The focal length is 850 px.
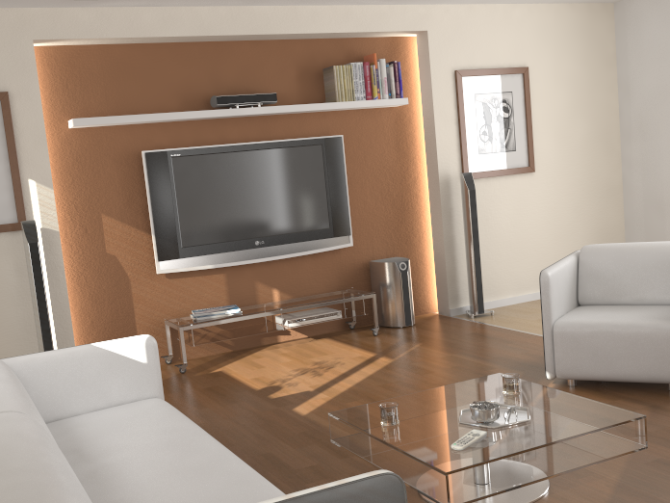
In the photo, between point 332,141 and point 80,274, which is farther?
point 332,141

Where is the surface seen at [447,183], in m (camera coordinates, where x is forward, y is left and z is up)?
(6.99, -0.92, 0.55)

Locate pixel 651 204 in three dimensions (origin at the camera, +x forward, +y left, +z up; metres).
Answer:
(7.55, -2.79, 0.41)

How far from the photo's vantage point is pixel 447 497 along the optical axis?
281 cm

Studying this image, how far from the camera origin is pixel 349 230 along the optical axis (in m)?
6.79

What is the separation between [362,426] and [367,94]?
3.85 metres

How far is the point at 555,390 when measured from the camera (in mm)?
3618

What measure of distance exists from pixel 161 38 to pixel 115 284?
1.76m

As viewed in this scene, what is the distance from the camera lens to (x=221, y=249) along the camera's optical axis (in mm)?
6336

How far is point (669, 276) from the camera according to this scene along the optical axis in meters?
4.86

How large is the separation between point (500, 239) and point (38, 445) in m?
5.54

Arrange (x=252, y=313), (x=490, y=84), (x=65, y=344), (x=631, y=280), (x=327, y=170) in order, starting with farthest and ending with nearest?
1. (x=490, y=84)
2. (x=327, y=170)
3. (x=252, y=313)
4. (x=65, y=344)
5. (x=631, y=280)

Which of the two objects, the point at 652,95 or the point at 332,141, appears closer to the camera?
the point at 332,141

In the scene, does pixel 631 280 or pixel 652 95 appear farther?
pixel 652 95

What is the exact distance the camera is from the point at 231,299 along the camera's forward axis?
649cm

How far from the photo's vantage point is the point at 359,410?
11.8ft

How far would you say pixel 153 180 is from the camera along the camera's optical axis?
609 centimetres

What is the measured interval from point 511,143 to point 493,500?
4500 mm

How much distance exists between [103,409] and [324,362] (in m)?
2.29

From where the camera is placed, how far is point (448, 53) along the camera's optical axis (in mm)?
6930

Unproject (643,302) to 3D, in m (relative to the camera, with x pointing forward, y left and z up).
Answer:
(4.92, -1.78, -0.29)

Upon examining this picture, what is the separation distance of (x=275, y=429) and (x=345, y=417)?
1017 millimetres

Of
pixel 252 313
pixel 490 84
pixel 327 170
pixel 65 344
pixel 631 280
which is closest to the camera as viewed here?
pixel 631 280
